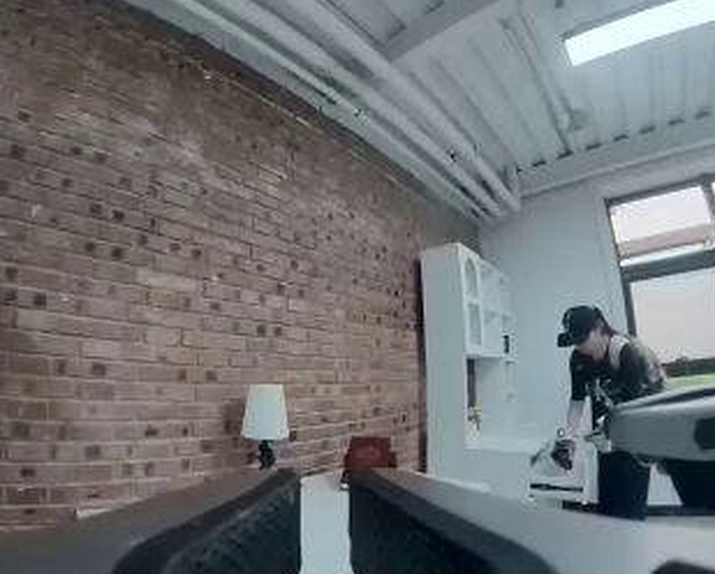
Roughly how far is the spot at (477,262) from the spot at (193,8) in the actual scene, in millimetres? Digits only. 2041
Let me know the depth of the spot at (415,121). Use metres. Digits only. 2.104
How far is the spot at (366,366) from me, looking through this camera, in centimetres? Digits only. 169.8
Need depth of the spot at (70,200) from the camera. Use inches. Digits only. 32.0
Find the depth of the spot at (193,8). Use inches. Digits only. 41.3
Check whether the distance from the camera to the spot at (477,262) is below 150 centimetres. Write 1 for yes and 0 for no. 0
